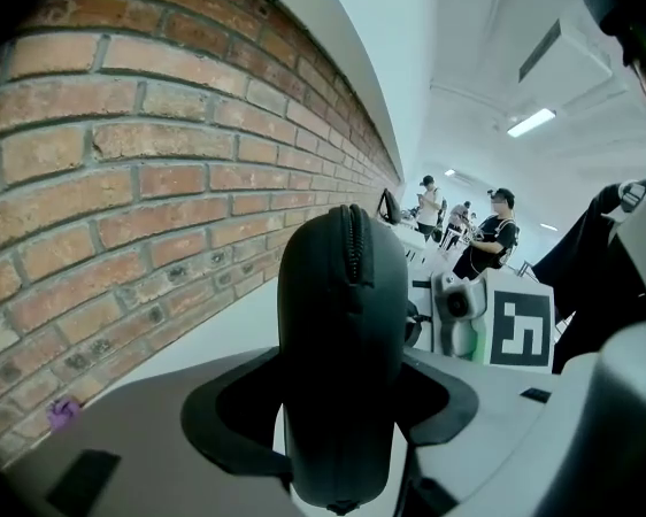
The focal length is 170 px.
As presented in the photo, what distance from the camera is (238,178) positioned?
1.085ft

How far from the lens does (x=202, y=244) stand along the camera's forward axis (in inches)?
12.39

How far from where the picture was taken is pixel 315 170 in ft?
1.885

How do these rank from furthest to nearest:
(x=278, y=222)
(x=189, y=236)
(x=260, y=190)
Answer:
(x=278, y=222), (x=260, y=190), (x=189, y=236)

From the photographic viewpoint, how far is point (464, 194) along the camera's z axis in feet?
11.477

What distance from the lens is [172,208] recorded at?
0.768ft

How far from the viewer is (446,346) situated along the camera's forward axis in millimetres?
104

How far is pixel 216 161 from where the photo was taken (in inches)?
10.65

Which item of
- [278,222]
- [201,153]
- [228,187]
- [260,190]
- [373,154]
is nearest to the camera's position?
[201,153]

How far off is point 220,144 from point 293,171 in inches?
9.64

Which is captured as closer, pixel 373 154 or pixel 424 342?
pixel 424 342

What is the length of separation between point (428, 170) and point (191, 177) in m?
4.758

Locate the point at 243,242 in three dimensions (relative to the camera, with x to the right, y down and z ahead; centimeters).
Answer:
(-20.2, -4.0, 41.8)

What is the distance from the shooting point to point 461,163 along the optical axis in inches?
121.62

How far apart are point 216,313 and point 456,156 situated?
4933 mm

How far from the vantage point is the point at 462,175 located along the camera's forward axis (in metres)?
3.270

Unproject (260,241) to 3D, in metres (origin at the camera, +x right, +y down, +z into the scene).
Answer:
(-0.177, -0.048, 0.476)

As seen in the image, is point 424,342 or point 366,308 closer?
point 366,308

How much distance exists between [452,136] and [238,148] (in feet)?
15.003

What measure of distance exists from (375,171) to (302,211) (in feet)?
3.342

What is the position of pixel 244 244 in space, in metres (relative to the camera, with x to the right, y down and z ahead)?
(-0.201, -0.037, 0.423)

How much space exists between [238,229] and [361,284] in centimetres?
38.9

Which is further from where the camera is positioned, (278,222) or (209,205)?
(278,222)
